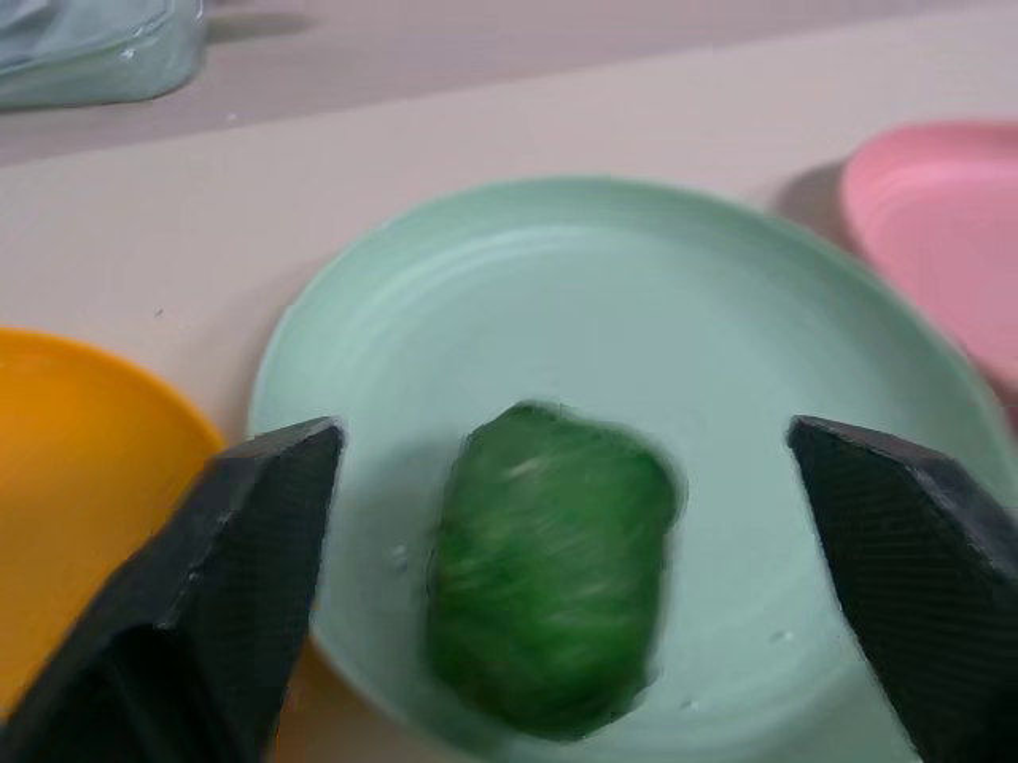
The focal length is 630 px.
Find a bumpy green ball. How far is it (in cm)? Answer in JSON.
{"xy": [549, 590], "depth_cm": 10.2}
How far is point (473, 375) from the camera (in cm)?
18.8
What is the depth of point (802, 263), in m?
0.208
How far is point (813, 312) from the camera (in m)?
0.203
